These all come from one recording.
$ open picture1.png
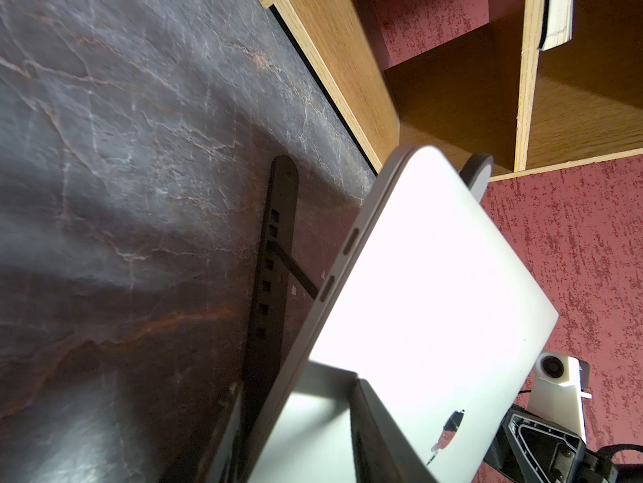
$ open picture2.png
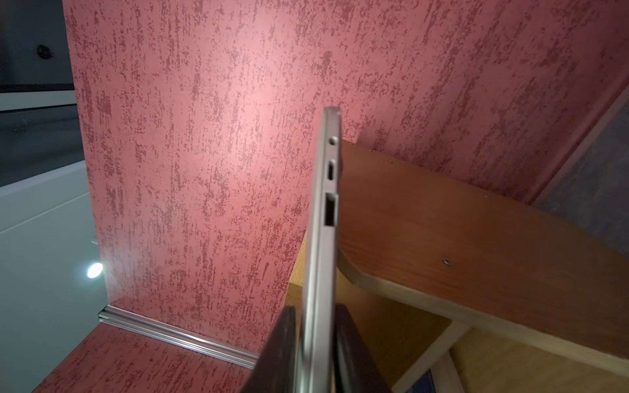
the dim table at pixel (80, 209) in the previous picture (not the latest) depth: 95 mm
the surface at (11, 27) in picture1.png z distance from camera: 82 mm
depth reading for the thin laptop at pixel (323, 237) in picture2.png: 84 mm
